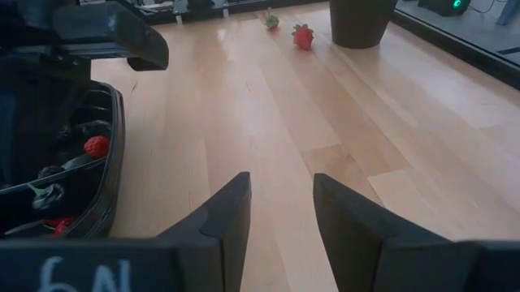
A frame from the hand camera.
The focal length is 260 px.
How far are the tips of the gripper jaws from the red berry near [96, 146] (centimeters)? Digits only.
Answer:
24.1
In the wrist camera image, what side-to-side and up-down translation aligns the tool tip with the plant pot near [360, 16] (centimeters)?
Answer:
13.9 right, then 10.0 up
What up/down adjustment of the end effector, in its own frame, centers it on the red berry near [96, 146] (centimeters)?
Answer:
3.9 down
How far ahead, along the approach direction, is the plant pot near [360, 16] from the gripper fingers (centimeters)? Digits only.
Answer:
34.3
